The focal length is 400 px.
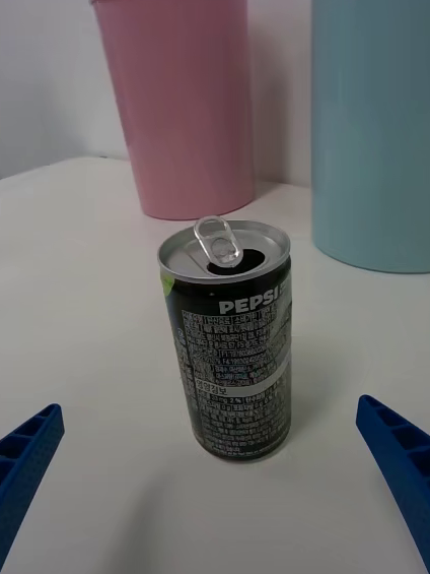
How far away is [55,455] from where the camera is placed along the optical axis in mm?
203

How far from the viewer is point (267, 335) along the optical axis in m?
0.153

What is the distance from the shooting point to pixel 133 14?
1.206ft

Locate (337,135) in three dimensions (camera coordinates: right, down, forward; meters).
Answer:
(0.091, -0.112, 0.300)

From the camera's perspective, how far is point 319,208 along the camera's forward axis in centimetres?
34.9

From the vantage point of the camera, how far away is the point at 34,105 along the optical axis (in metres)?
0.900

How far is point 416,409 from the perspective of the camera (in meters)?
0.205

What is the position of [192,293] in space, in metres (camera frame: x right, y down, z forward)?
(-0.008, 0.002, 0.142)

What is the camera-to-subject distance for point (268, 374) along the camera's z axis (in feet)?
0.534

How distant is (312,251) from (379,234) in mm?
70

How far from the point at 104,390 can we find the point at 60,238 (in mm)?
285

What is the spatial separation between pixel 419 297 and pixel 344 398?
12.1 centimetres

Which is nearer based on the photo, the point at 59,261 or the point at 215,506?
the point at 215,506

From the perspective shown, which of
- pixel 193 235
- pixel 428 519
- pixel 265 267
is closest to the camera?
pixel 428 519

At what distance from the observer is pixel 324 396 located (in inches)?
8.66

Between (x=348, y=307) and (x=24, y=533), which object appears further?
(x=348, y=307)

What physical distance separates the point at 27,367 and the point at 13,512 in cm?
18.6
